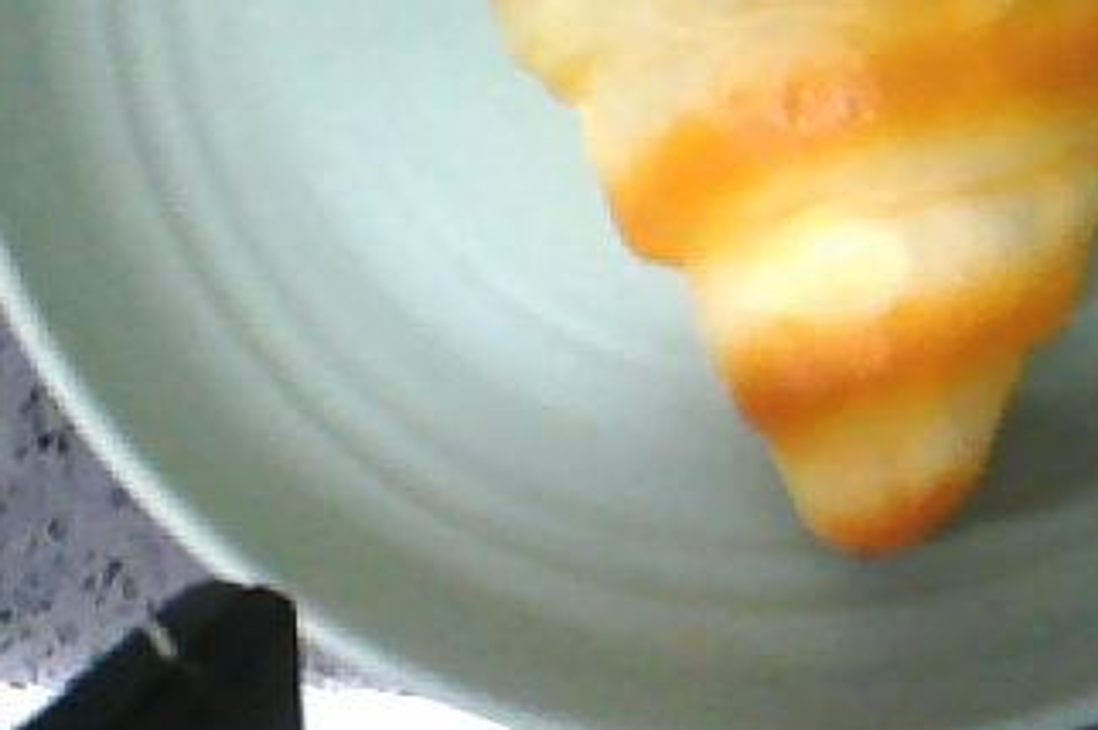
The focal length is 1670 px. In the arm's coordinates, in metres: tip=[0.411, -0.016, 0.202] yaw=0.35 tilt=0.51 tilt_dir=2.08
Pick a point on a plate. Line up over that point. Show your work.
Plate: pixel (294, 240)
Spot straight below the gripper: (846, 610)
Offset right in the picture ≈ -0.067 m
Offset up in the picture ≈ 0.045 m
Picture right, in the arm's axes = (cos(yaw), sin(yaw)) = (cos(0.35), sin(0.35)) = (0.939, 0.343)
Picture up, in the arm's axes = (-sin(yaw), cos(yaw)) = (-0.343, 0.939)
Move = offset right · picture right + offset up · picture up = -0.067 · (0.939, 0.343) + 0.045 · (-0.343, 0.939) = (-0.078, 0.019) m
Goal = tip + move = (0.411, -0.016) + (-0.078, 0.019) = (0.333, 0.003) m
Distance to move = √((-0.078)² + 0.019²) = 0.080 m
Lined up to begin with (within 0.02 m)? 0.080 ≥ 0.02, so no
